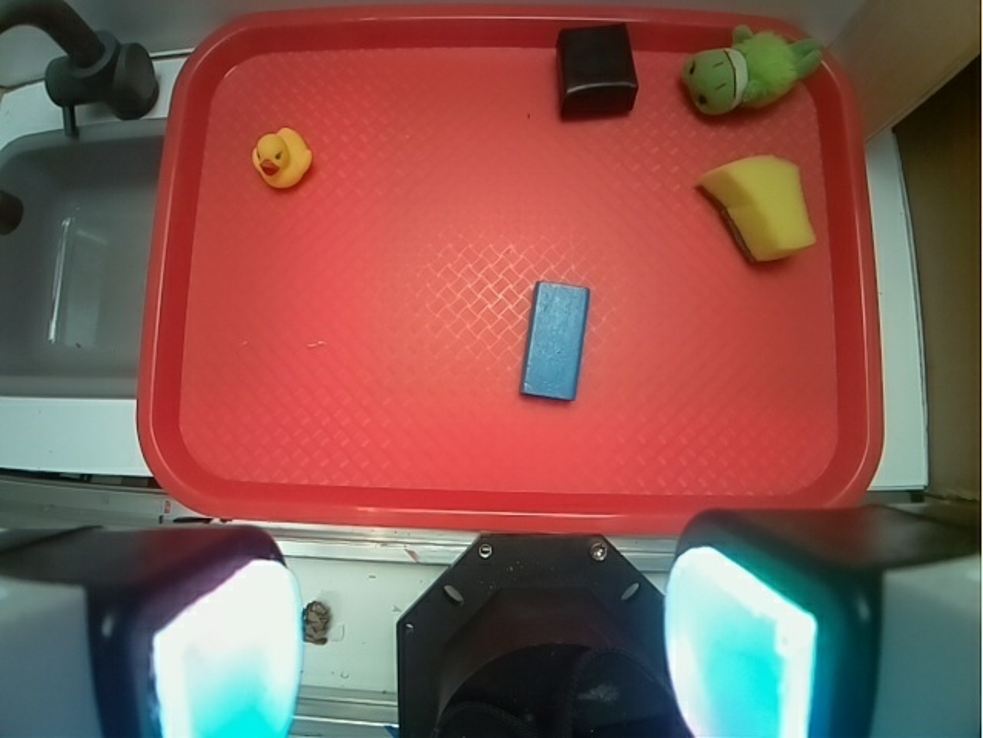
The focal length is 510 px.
1. Could you tell me the width of the yellow sponge at pixel (761,205)?
around 1.5 inches
2. How far apart are the sink at pixel (62,277) and the red tray at pixel (507,498) in real space, point to point?
around 12.3 inches
3. Find the true width of the blue block at pixel (553,340).
around 1.1 inches
4. If you stretched a string from the black squarish block at pixel (598,69) straight to the yellow rubber duck at pixel (280,159), how long would it be?
around 7.3 inches
